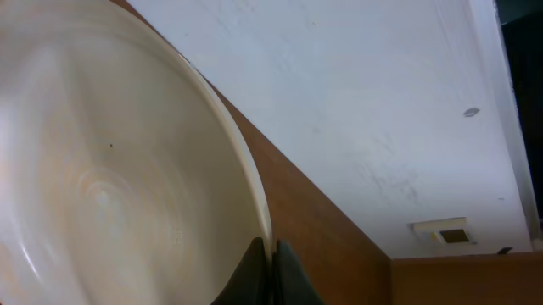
Input: Left or right of the gripper: the white plate @ (110, 186)?
[A] left
[B] right
Output: A
Input: The white plate @ (110, 186) — how far ahead of the fingertips along the approach axis?
[A] 0.3 inches
[B] 1.0 inches
[C] 0.6 inches
Output: B
